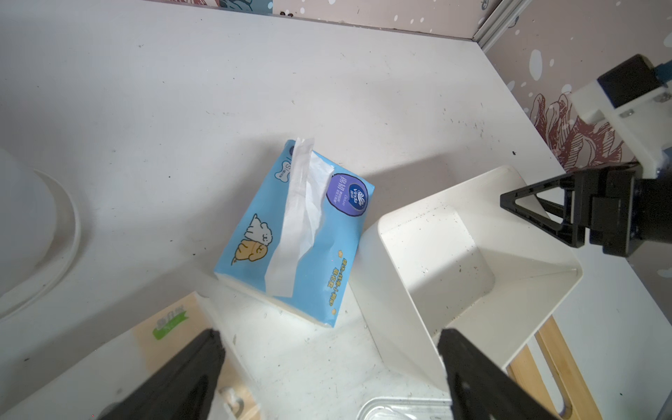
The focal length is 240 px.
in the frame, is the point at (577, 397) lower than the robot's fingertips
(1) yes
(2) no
1
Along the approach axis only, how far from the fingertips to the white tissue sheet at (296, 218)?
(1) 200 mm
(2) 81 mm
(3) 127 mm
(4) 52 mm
2
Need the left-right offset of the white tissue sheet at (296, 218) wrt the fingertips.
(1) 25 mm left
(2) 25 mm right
1
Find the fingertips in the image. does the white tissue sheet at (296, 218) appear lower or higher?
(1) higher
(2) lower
1
